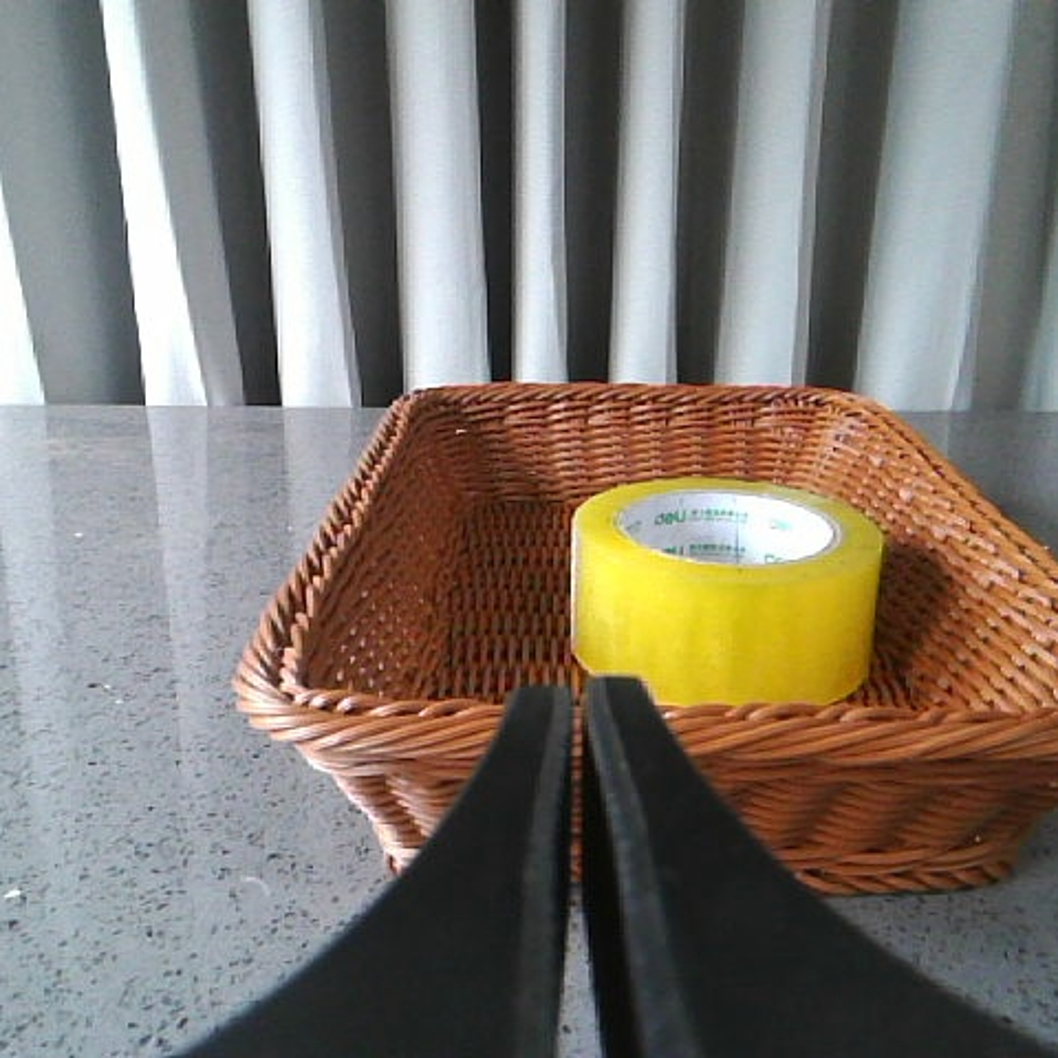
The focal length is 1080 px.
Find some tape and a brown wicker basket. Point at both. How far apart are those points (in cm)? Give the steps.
Tape: pixel (719, 589), depth ≈ 33.9 cm
Brown wicker basket: pixel (1008, 693), depth ≈ 33.1 cm
Gap across the image ≈ 9.2 cm
Depth gap = 33.9 - 33.1 = 0.8 cm
Total distance = √(gap across the image² + depth gap²) = √(9.2² + 0.8²) = 9.2 cm
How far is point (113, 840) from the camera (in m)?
0.315
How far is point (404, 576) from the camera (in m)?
0.411
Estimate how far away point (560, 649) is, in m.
0.413
